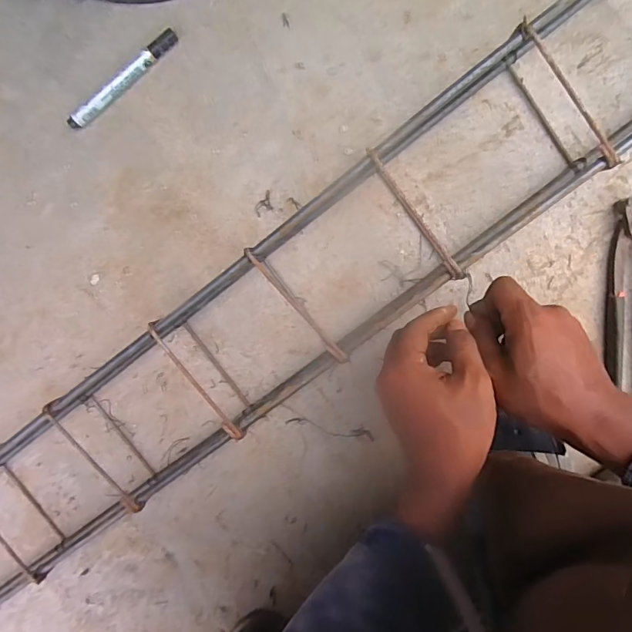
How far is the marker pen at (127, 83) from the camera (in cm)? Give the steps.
Edge pixels: (71, 127), (176, 33)
Physical span across the view ≈ 14.4 cm
Span in pixels = √((176 − 71)² + (127 − 33)²) = 141 px
Focal length ≈ 450 px
Distance = focal length × physical span / span in pixels = 450 × 14.4 / 141 = 46.0 cm
